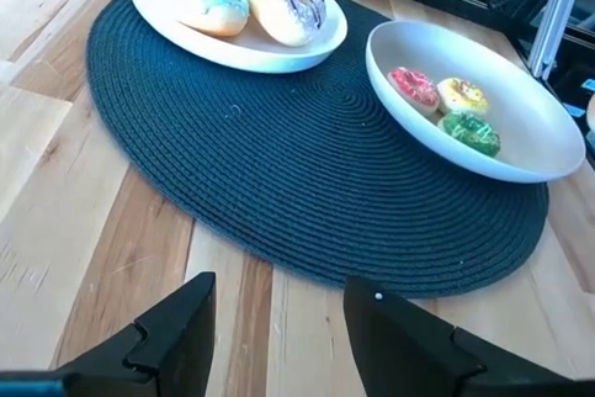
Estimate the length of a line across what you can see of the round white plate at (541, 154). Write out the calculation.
Actual span ~ 19.3 cm
Opposite edges: (367, 44), (576, 169)
Span in pixels = sqrt((576 - 367)**2 + (169 - 44)**2) = 244 px
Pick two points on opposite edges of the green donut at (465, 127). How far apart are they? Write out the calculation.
Actual span ~ 4.8 cm
Opposite edges: (446, 115), (499, 147)
Span in pixels = sqrt((499 - 446)**2 + (147 - 115)**2) = 62 px
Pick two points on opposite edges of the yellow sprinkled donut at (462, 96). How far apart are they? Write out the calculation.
Actual span ~ 4.0 cm
Opposite edges: (439, 94), (486, 97)
Span in pixels = sqrt((486 - 439)**2 + (97 - 94)**2) = 47 px
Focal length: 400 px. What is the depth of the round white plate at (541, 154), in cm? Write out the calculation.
Depth = focal length * actual span / span in pixels = 400 * 19.3 / 244 = 31.6 cm
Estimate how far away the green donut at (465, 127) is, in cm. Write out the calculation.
Depth = focal length * actual span / span in pixels = 400 * 4.8 / 62 = 31.0 cm
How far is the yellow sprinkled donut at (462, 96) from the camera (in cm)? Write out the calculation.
Depth = focal length * actual span / span in pixels = 400 * 4.0 / 47 = 34.0 cm
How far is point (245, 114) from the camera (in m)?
0.279
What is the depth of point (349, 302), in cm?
10.3
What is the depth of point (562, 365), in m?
0.228
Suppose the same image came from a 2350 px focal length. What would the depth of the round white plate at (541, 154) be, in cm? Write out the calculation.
Depth = focal length * actual span / span in pixels = 2350 * 19.3 / 244 = 185.9 cm
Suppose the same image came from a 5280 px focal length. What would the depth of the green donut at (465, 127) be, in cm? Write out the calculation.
Depth = focal length * actual span / span in pixels = 5280 * 4.8 / 62 = 408.8 cm
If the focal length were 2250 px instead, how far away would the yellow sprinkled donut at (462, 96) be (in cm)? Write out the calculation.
Depth = focal length * actual span / span in pixels = 2250 * 4.0 / 47 = 191.5 cm
